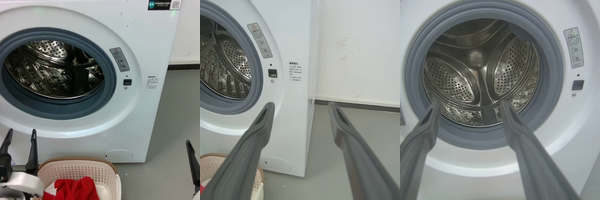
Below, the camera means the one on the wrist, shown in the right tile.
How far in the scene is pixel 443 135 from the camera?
0.37 metres

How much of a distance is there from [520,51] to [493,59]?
0.13m

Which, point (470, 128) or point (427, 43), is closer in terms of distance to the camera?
point (427, 43)

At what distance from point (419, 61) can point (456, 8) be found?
0.407ft

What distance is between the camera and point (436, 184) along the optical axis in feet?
1.38

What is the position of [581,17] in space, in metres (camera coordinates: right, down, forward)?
(0.147, -0.152, 0.293)

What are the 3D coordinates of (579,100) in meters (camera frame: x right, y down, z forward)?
(0.182, 0.001, 0.381)

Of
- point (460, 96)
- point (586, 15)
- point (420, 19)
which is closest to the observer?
point (420, 19)

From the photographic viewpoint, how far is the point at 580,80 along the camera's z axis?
35.9cm

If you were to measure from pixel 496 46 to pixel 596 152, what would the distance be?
1.681 ft

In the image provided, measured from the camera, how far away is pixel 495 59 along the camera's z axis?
27.14 inches

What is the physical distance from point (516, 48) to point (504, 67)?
10.1 cm

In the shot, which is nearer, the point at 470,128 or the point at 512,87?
the point at 470,128

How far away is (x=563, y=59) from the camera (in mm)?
332

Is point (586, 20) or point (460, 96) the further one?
point (460, 96)

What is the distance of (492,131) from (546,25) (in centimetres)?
29.6

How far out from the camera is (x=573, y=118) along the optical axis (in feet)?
1.31

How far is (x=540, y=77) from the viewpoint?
1.260 feet

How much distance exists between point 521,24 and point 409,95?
27.2 centimetres

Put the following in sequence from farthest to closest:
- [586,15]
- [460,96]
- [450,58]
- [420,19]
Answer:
[460,96]
[450,58]
[586,15]
[420,19]

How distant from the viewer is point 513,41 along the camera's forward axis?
0.67 meters

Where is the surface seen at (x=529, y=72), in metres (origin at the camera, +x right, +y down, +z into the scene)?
(0.130, -0.125, 0.715)

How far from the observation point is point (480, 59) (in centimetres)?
67.4
